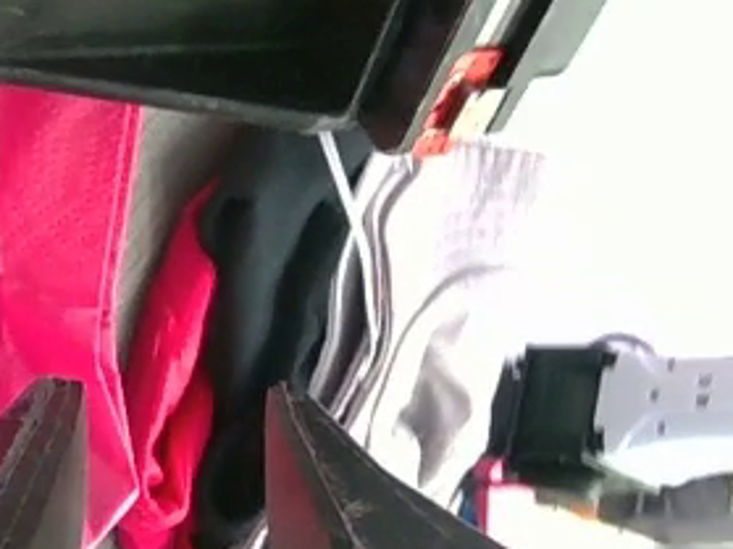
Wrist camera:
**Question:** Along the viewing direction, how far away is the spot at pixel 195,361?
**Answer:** 27.6 centimeters

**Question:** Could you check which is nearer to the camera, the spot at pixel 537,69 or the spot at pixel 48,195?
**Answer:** the spot at pixel 537,69

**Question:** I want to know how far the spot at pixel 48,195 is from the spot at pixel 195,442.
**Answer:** 11.5 centimeters

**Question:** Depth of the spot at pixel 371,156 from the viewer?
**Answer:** 35.4 centimeters

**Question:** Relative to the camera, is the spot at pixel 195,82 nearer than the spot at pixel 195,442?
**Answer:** yes

